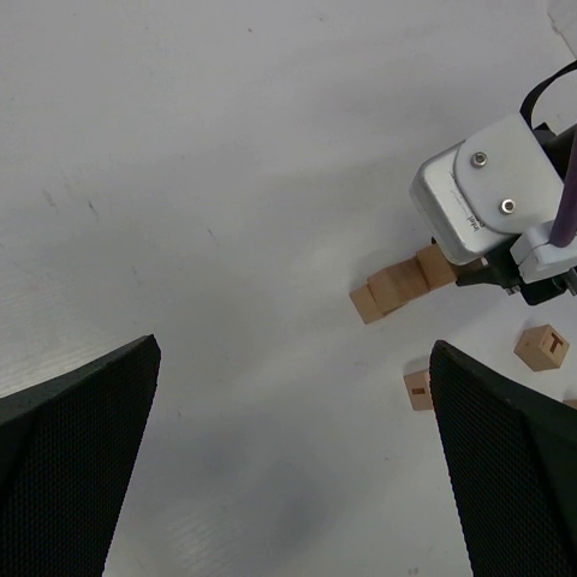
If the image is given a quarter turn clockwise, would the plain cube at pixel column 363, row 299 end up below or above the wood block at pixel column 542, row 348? Above.
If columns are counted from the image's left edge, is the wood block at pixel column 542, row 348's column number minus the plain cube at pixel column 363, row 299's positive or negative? Positive.
